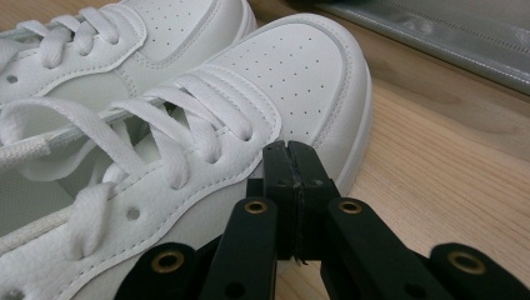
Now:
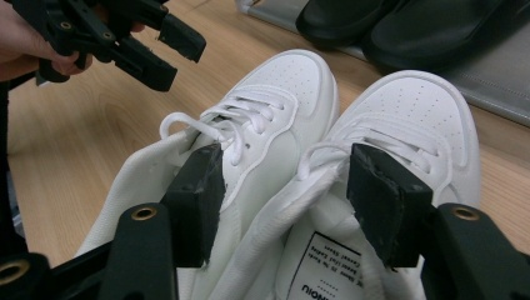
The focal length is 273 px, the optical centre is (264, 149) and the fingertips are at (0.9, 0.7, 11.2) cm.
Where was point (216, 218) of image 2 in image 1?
out of view
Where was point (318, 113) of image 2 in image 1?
[180, 59]
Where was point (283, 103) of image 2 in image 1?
[119, 35]
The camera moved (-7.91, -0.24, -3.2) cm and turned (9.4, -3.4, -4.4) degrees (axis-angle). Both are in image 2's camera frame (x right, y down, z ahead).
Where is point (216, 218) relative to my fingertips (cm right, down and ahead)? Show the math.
In image 1: out of view, so can't triangulate
Estimated depth ≈ 9.1 cm
Right of the camera = (x - centre x) × depth / focal length = (216 - 264) × 9.1 / 273 = -1.6 cm
Down from the camera = (y - centre y) × depth / focal length = (218 - 149) × 9.1 / 273 = 2.3 cm
From the fingertips = (right, down, depth) - fingertips = (-1.6, 2.3, 9.1) - (0.9, 0.7, 11.2) = (-2.5, 1.6, -2.1) cm
Would closing now pinch that exact spot? maybe
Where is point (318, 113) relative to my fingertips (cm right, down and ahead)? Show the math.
In image 1: (180, 59)
Lens distortion: small
With the camera's turn undone = (180, 59) rotated by (-9.4, 3.4, 4.4) degrees = (205, 102)
Shift in x = 205 - 318 = -113 px
Pixels from centre = 205 - 264 = -59 px
Depth = (focal length × move right - pixels from centre × move ahead) / shift = (273 × (-7.91) - (-59) × (-3.2)) / (-113) = (-2159.43 - 188.8) / (-113) = -2348.23 / (-113) = 20.8 cm
Right of the camera = (x - centre x) × depth / focal length = (318 - 264) × 20.8 / 273 = 4.1 cm
Down from the camera = (y - centre y) × depth / focal length = (113 - 149) × 20.8 / 273 = -2.7 cm
From the fingertips = (right, down, depth) - fingertips = (4.1, -2.7, 20.8) - (0.9, 0.7, 11.2) = (3.2, -3.4, 9.6) cm
Would closing now pinch that exact spot? no
